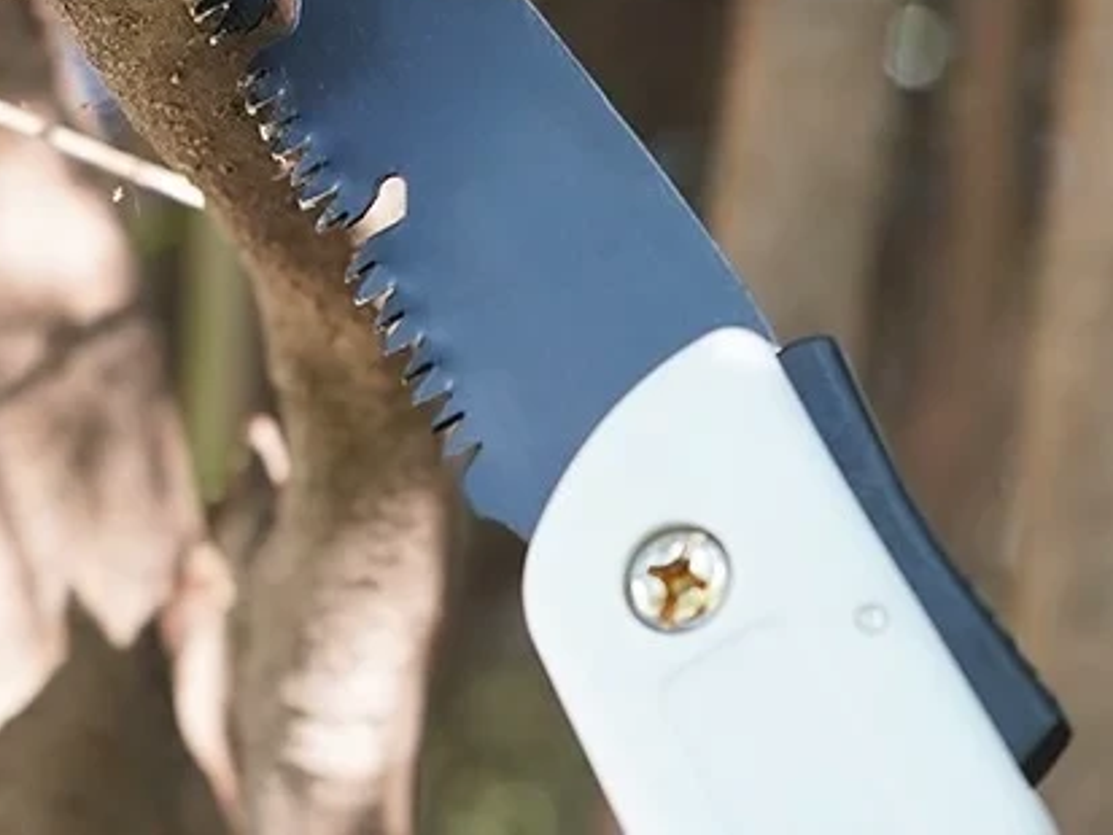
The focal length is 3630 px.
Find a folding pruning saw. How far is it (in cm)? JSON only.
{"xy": [580, 332], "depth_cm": 38.4}
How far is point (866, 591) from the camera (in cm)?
36.9
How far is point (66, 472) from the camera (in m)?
0.480
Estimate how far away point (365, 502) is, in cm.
43.5
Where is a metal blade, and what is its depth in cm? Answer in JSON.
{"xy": [419, 87], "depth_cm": 39.0}
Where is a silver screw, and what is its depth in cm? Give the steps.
Position in the image: (677, 577)
Endpoints: (642, 623), (710, 534)
Size in the image = sqrt((710 - 642)^2 + (623 - 534)^2) = 112 px
Real size: about 1.2 cm
Distance from the camera = focal length * real size / size in the image = 3630 * 1.2 / 112 = 38.9 cm
